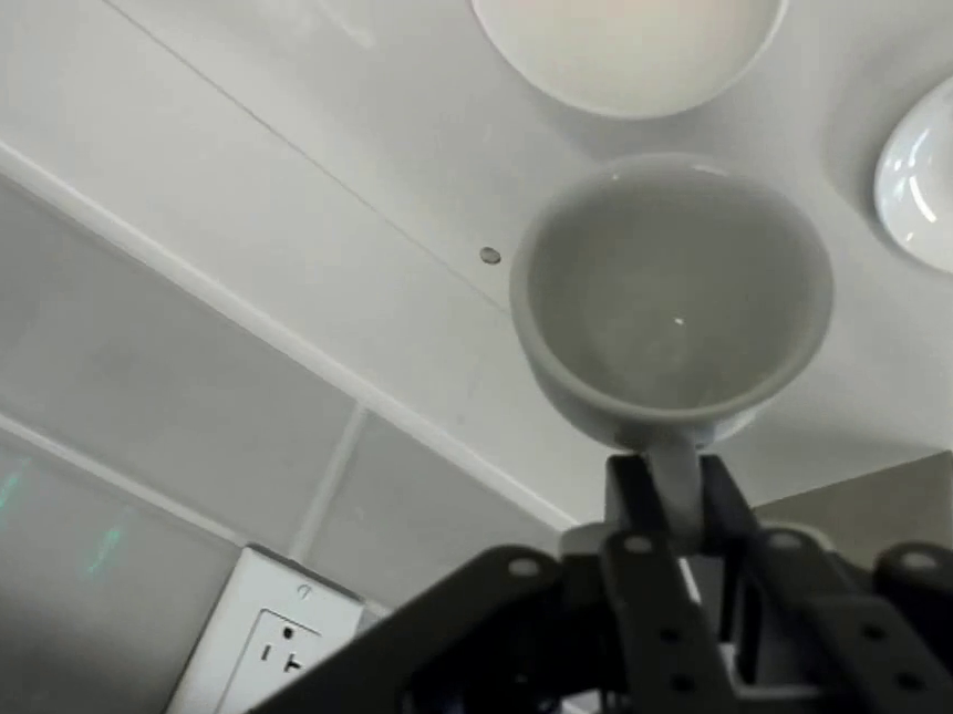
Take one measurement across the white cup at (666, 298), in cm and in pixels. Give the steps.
Actual size: about 6.0 cm
Endpoints: (581, 429), (745, 179)
Size in the image = sqrt((745 - 581)^2 + (429 - 179)^2) = 299 px
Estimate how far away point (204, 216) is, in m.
0.444
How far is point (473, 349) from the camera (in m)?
0.511
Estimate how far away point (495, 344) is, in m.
0.522
